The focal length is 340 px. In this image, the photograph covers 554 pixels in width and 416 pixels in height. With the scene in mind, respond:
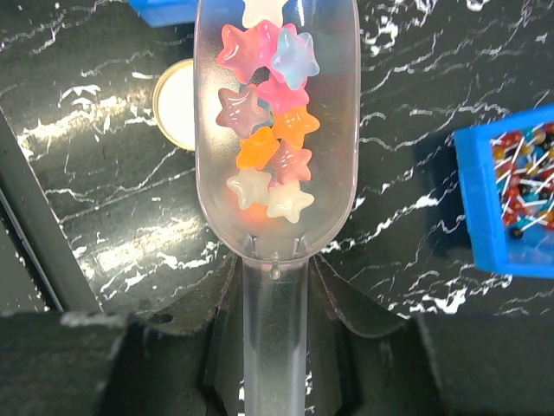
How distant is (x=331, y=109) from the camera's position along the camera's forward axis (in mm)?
116

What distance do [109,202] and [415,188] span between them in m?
0.320

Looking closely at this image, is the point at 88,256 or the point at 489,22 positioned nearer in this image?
the point at 88,256

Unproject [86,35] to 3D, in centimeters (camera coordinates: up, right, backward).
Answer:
(16.3, -17.9, -30.9)

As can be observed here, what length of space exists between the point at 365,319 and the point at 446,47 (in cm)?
40.4

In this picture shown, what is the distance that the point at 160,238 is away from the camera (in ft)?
1.090

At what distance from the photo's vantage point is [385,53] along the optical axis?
0.364m

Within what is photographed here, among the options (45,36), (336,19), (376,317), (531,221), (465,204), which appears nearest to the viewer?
(376,317)

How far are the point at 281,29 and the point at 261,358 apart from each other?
0.377ft

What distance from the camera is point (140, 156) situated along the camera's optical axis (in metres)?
0.324

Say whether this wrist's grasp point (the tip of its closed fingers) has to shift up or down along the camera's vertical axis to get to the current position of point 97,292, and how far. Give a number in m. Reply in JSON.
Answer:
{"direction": "down", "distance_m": 0.058}

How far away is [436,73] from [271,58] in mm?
335

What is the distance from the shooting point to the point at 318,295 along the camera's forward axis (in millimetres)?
96

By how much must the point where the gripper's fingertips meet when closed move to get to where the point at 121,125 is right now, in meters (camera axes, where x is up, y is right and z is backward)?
(0.101, -0.149, -0.170)

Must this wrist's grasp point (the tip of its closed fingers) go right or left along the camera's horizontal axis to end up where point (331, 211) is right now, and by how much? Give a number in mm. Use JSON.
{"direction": "right", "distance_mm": 20}

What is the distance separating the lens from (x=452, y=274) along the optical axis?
39.5 cm

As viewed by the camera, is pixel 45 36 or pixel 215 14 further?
pixel 45 36

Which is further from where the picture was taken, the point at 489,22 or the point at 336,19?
the point at 489,22

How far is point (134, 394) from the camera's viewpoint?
0.132 ft

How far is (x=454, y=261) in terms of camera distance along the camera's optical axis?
395 mm

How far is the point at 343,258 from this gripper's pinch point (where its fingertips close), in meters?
0.232

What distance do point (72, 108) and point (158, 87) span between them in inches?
3.19

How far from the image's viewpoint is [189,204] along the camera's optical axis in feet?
1.100

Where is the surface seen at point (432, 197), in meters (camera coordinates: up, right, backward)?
(0.017, 0.173, -0.384)

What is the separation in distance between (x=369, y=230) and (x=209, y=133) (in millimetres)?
286

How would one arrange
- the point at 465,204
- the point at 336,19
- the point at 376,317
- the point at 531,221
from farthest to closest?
the point at 531,221 → the point at 465,204 → the point at 336,19 → the point at 376,317

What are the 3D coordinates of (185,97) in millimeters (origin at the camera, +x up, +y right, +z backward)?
(110, -91, -325)
